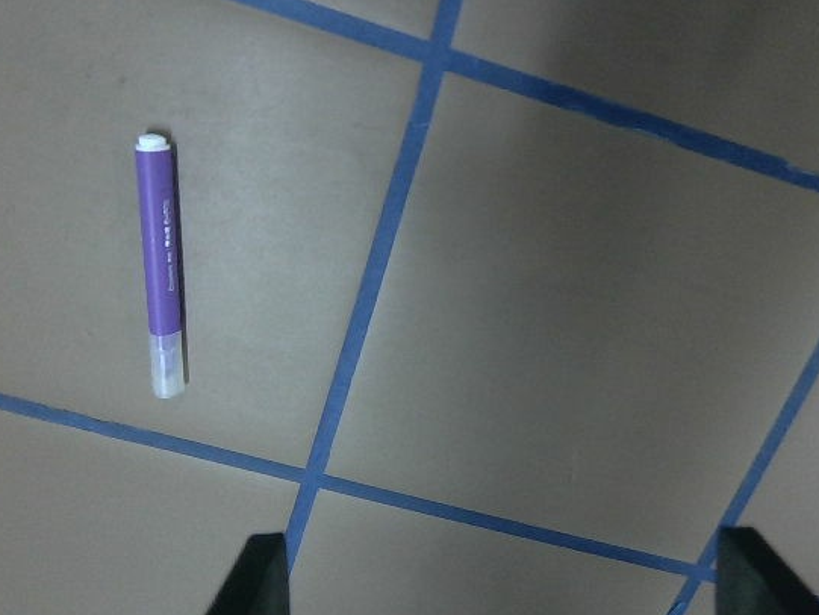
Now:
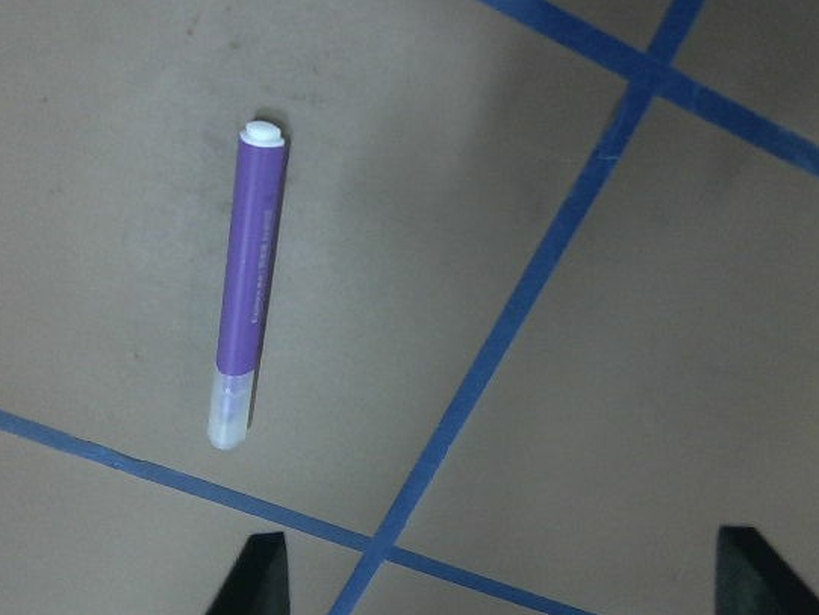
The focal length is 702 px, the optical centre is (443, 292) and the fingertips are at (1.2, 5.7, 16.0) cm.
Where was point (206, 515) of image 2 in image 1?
[166, 464]
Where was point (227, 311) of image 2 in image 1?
[149, 285]
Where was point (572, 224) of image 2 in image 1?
[407, 181]
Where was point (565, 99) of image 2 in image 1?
[376, 84]
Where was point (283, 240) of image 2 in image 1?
[185, 224]
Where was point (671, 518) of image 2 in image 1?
[551, 424]
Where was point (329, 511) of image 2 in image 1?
[264, 448]
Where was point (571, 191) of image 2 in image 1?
[399, 155]
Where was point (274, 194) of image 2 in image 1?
[169, 188]
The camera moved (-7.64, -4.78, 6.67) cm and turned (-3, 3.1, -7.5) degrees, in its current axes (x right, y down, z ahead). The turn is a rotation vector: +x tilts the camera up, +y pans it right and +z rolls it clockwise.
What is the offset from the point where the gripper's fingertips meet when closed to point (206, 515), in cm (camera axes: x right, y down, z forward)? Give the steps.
Same point in image 1: (166, 464)
Lens distortion: small
With the camera's turn undone = (166, 464) rotated by (3, -3.1, 7.5) degrees = (106, 389)
Shift in y = 389 - 515 = -126 px
Pixels from centre = 389 - 292 = 97 px
Depth = (focal length * move down - pixels from centre * move ahead) / shift = (702 * (-4.78) - 97 * 6.67) / (-126) = (-3355.56 - 646.99) / (-126) = -4002.55 / (-126) = 31.8 cm
Right of the camera = (x - centre x) * depth / focal length = (206 - 443) * 31.8 / 702 = -10.7 cm
Down from the camera = (y - centre y) * depth / focal length = (515 - 292) * 31.8 / 702 = 10.1 cm
From the fingertips = (right, down, depth) - fingertips = (-10.7, 10.1, 31.8) - (1.2, 5.7, 16.0) = (-11.9, 4.4, 15.8) cm
Would closing now pinch that exact spot? no
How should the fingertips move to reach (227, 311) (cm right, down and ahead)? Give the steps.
Same point in image 1: (149, 285)
Lens distortion: small
With the camera's turn undone = (149, 285) rotated by (3, -3.1, 7.5) degrees = (108, 206)
Shift in x = 108 - 227 = -119 px
Pixels from centre = 108 - 443 = -335 px
Depth = (focal length * move right - pixels from centre * move ahead) / shift = (702 * (-7.64) - (-335) * 6.67) / (-119) = (-5363.28 - (-2234.45)) / (-119) = -3128.83 / (-119) = 26.3 cm
Right of the camera = (x - centre x) * depth / focal length = (227 - 443) * 26.3 / 702 = -8.1 cm
Down from the camera = (y - centre y) * depth / focal length = (311 - 292) * 26.3 / 702 = 0.7 cm
From the fingertips = (right, down, depth) - fingertips = (-8.1, 0.7, 26.3) - (1.2, 5.7, 16.0) = (-9.3, -5.0, 10.3) cm
Would closing now pinch that exact spot? no
